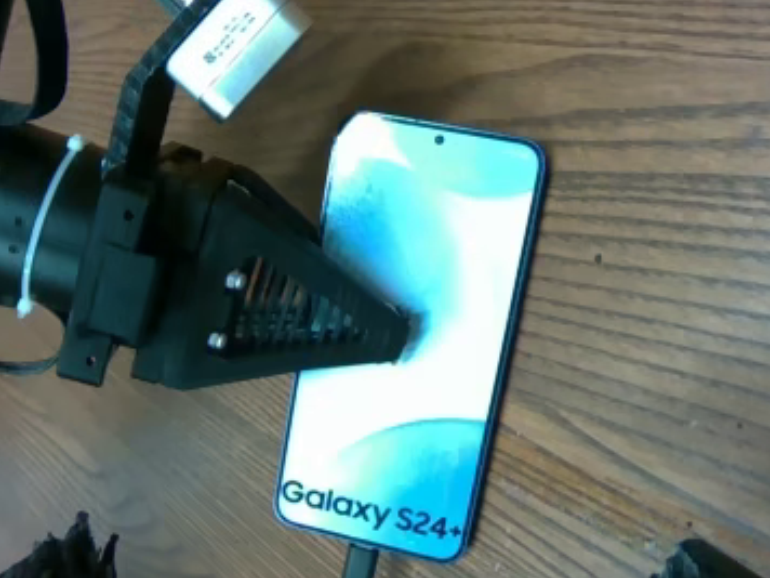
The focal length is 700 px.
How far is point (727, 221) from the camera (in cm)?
20.9
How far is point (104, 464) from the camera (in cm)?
45.0
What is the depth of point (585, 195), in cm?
23.9
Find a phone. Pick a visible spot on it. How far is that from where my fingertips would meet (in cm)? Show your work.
Where the fingertips would meet: pixel (398, 573), depth ≈ 9.5 cm
Phone: pixel (433, 189), depth ≈ 26.0 cm
Ahead = object depth − fingertip depth = 26.0 − 9.5 = 16.5 cm
Right of the fingertips ≈ 1.3 cm
Down from the fingertips ≈ -8.1 cm
Total distance = √(ahead² + right² + down²) = √(16.5² + 1.3² + (-8.1)²) = 18.4 cm
